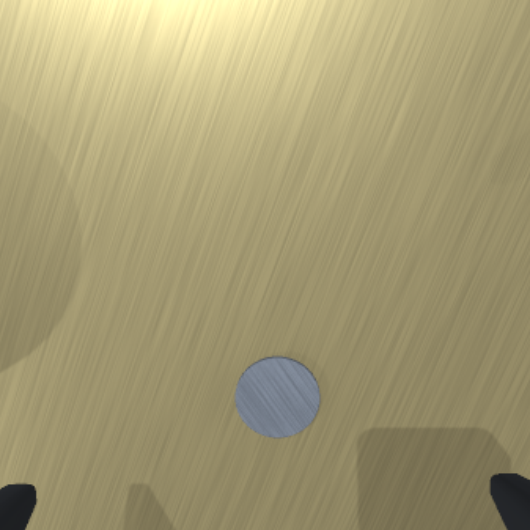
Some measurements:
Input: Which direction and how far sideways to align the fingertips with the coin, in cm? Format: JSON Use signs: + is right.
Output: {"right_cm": 0.5}
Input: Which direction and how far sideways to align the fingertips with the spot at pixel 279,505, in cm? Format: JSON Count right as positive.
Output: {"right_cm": 0.5}
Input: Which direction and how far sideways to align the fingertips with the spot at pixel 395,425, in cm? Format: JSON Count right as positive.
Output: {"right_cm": 4.1}
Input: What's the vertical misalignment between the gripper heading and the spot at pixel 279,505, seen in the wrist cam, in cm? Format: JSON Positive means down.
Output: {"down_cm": 4.1}
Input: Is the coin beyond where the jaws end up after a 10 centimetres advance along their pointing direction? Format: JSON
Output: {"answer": false}
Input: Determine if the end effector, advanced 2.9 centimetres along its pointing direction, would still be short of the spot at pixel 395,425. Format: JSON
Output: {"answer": true}
